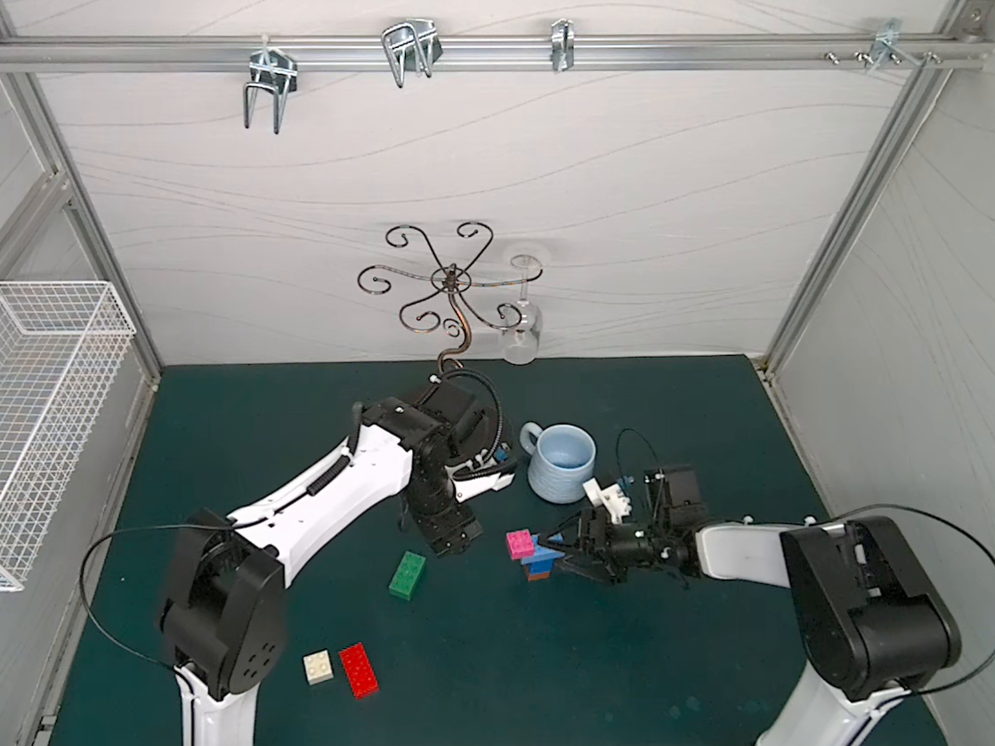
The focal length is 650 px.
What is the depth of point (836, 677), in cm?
51.3
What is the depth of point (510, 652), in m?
0.881
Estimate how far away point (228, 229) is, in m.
1.060
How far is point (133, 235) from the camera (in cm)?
104.7
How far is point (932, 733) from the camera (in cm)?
83.4
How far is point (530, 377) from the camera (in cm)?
104.2
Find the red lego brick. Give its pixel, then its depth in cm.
(362, 678), 84.9 cm
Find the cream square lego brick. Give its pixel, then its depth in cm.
(319, 668), 85.8 cm
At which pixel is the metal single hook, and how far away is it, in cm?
(562, 53), 79.5 cm
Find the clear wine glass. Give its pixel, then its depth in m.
(521, 335), 1.015 m
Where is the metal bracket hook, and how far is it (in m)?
(887, 44), 0.785 m
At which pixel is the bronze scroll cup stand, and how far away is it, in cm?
(453, 282), 90.4 cm
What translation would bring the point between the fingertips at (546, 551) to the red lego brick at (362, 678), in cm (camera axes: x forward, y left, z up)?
-8.2, 25.3, -15.0
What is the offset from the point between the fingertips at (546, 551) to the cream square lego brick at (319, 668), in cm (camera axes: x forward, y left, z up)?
-7.2, 31.2, -14.0
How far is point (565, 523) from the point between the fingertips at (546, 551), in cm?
6.7
